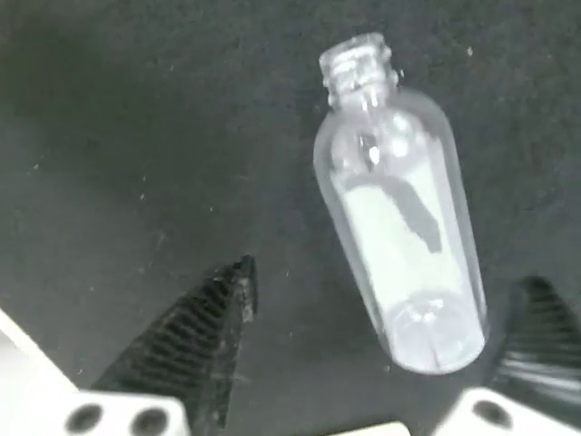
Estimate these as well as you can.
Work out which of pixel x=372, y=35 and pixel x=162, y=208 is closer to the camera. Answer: pixel x=372, y=35
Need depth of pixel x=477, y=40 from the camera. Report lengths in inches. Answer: approx. 5.3 in
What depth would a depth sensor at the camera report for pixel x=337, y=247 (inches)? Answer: approx. 6.8 in
